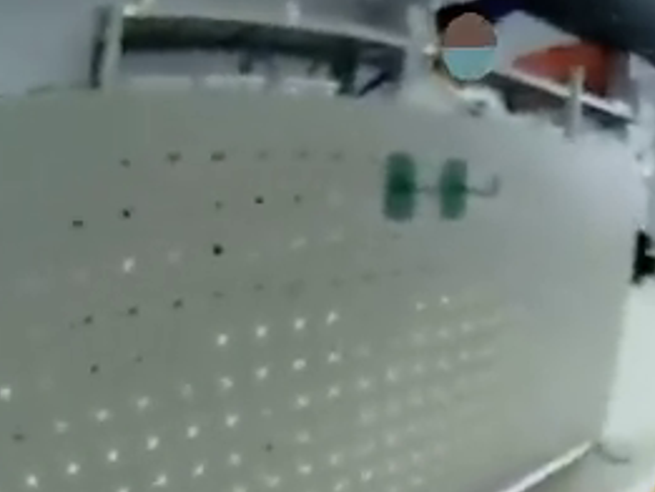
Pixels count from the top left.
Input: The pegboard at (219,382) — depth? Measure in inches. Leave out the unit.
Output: 11.9
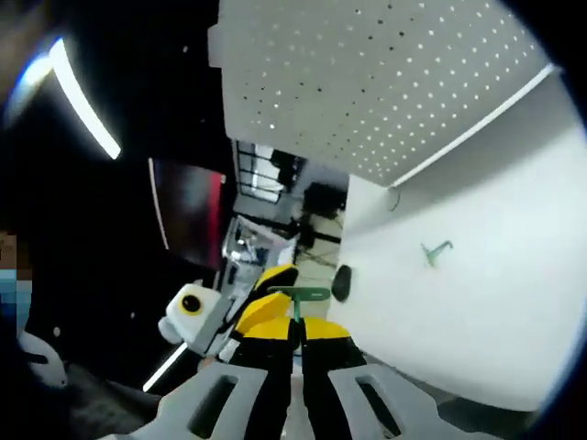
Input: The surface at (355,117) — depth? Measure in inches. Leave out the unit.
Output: 9.7
